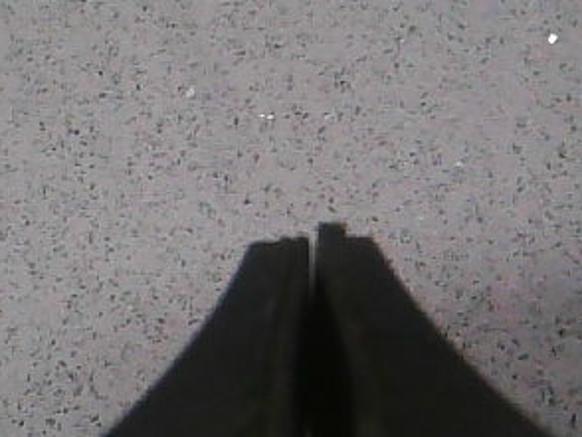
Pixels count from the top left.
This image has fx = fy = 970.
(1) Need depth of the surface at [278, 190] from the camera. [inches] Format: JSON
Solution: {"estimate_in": 14}
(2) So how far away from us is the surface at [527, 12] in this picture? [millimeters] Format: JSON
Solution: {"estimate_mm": 370}
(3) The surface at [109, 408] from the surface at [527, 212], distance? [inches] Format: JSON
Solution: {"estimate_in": 6}
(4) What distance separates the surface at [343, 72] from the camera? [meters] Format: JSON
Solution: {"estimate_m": 0.38}
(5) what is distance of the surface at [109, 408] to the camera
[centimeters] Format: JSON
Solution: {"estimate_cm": 35}
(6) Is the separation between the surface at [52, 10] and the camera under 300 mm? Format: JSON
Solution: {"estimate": false}
